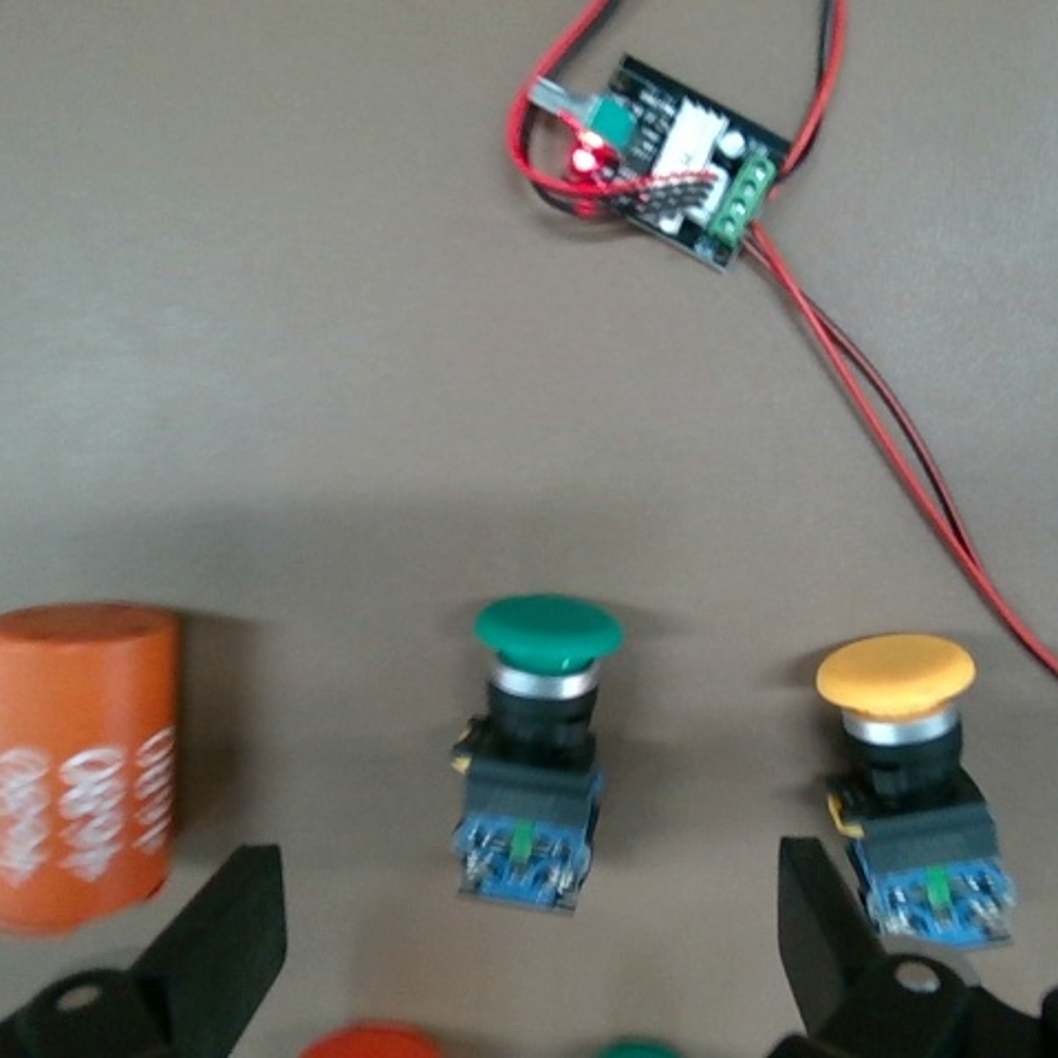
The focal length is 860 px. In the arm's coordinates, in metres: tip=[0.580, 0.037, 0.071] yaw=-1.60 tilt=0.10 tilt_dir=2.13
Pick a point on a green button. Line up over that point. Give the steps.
Green button: at (534, 759)
Going straight down, the gripper lands at: (567, 748)
Error right in the image ≈ -0.009 m
Error up in the image ≈ -0.003 m
Image right, in the arm's axes = (cos(yaw), sin(yaw)) = (cos(-1.60), sin(-1.60)) = (-0.029, -1.000)
Image up, in the arm's axes = (-sin(yaw), cos(yaw)) = (1.000, -0.029)
Move = error right × image right + error up × image up = -0.009 × (-0.029, -1.000) + (-0.003) × (1.000, -0.029) = (-0.003, 0.009) m
New position = tip + move = (0.580, 0.037) + (-0.003, 0.009) = (0.577, 0.046) m
Distance to move = √((-0.003)² + 0.009²) = 0.009 m
Lined up already (within 0.02 m)? 0.009 < 0.02, so yes
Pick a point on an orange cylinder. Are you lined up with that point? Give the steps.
Orange cylinder: at (78, 768)
Going straight down, the gripper lands at: (567, 748)
Error right in the image ≈ -0.127 m
Error up in the image ≈ -0.003 m
Image right, in the arm's axes = (cos(yaw), sin(yaw)) = (cos(-1.60), sin(-1.60)) = (-0.029, -1.000)
Image up, in the arm's axes = (-sin(yaw), cos(yaw)) = (1.000, -0.029)
Move = error right × image right + error up × image up = -0.127 × (-0.029, -1.000) + (-0.003) × (1.000, -0.029) = (0.001, 0.127) m
New position = tip + move = (0.580, 0.037) + (0.001, 0.127) = (0.581, 0.164) m
Distance to move = √(0.001² + 0.127²) = 0.127 m
Lined up (within 0.02 m)? 0.127 ≥ 0.02, so no
